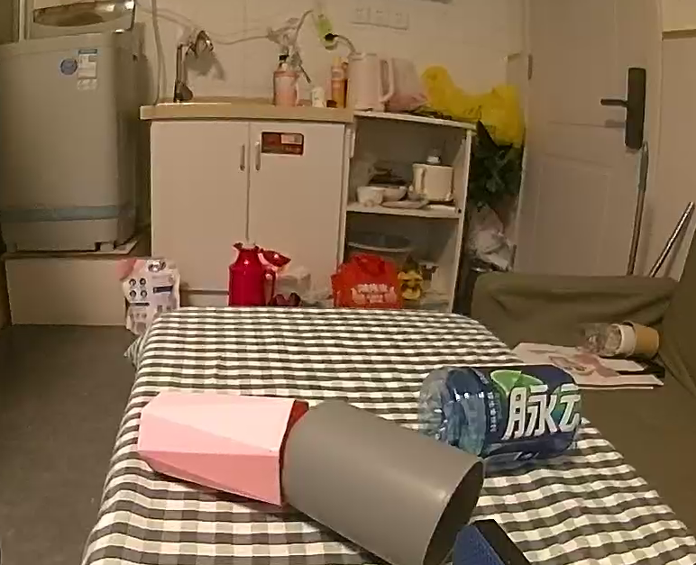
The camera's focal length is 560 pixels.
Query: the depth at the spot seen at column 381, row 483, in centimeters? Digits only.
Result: 26.0
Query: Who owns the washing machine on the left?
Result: I can't tell who owns it from what I see.
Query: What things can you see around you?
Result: I can see a checked tablecloth, a pink faceted object, a grey cylinder, a plastic bottle, a sofa, a cabinet, a kettle, a washing machine and a door.
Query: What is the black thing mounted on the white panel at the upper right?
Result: A door handle.
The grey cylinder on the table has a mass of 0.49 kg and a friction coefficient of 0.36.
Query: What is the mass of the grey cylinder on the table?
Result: The grey cylinder has a mass of 0.49 kg.
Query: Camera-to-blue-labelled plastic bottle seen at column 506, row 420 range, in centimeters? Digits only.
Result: 35.2
